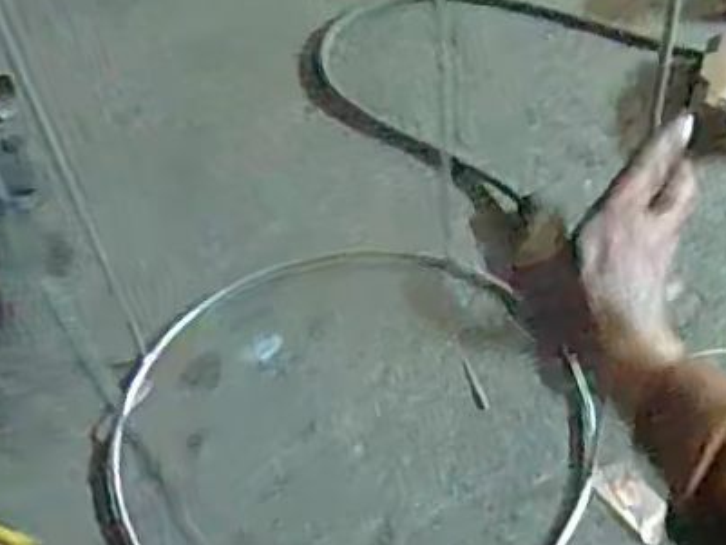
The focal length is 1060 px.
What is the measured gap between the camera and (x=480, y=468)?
0.920 meters

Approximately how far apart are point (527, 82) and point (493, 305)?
0.340 m

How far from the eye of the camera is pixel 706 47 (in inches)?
46.94

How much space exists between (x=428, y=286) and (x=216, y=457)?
0.256 m

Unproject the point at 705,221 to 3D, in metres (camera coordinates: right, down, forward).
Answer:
(0.355, -0.054, 1.074)

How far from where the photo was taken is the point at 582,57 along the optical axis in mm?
1256

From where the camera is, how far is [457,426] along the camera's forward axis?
3.120ft

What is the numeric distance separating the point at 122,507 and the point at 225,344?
0.183 m

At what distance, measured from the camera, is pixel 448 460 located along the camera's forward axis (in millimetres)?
931

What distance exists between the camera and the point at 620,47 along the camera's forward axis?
1246mm

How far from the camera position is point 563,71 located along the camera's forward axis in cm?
124.4

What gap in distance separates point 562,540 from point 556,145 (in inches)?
18.84

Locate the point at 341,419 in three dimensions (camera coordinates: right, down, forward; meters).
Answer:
(-0.019, 0.133, 0.974)

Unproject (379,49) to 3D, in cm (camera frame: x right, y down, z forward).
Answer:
(2.2, -26.1, 127.6)

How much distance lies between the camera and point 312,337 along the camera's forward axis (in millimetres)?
1030

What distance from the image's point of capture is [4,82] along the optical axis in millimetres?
1249

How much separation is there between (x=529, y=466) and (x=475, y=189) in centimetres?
32.3
